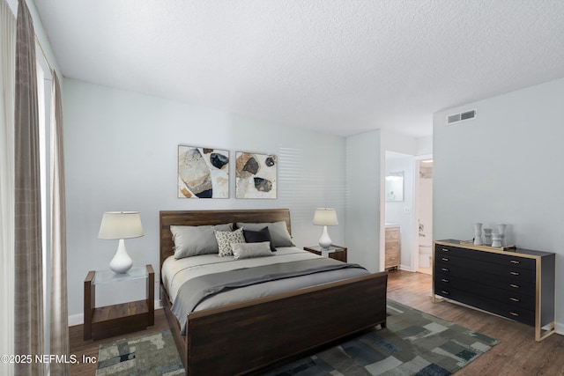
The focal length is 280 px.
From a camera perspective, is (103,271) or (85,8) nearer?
(85,8)

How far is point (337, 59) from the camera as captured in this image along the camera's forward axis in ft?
8.09

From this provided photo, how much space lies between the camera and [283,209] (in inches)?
175

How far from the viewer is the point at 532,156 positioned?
3.01m

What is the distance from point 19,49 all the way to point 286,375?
247cm

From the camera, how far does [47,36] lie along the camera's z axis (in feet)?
7.17

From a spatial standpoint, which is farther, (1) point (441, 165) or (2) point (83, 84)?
(1) point (441, 165)

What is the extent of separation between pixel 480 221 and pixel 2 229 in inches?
170

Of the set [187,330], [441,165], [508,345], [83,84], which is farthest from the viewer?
[441,165]

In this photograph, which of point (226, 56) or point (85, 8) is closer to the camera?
point (85, 8)

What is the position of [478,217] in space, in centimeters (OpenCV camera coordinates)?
(247, 36, 346)

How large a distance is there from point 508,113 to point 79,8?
13.9 ft

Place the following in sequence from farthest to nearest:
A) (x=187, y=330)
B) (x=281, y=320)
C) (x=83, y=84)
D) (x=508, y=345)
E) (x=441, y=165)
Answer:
(x=441, y=165) > (x=83, y=84) > (x=508, y=345) > (x=281, y=320) > (x=187, y=330)

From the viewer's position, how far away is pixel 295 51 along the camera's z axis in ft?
7.72

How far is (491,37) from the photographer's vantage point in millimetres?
2094

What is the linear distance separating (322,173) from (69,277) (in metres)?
3.84

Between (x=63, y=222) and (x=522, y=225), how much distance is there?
14.7 feet

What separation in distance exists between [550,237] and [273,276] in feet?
9.63

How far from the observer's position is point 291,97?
3.40 m

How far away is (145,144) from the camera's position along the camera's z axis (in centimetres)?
337

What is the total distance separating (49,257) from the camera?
2.29 m

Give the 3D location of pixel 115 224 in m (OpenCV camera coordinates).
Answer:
(-1.61, 0.36, 2.67)

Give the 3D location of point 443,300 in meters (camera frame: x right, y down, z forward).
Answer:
(2.18, 1.52, 3.73)
